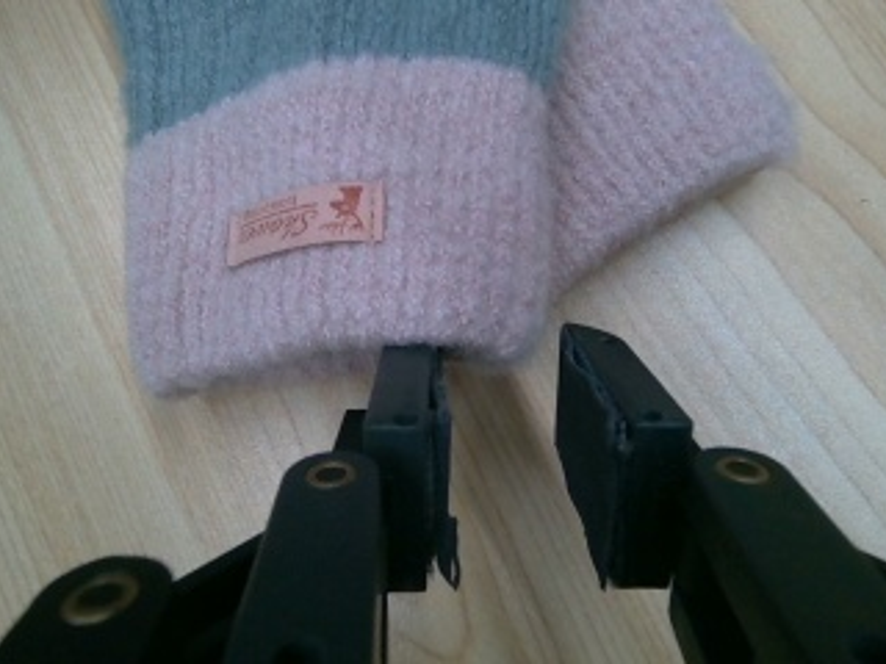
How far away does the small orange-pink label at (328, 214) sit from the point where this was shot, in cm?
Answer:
about 10.8 cm
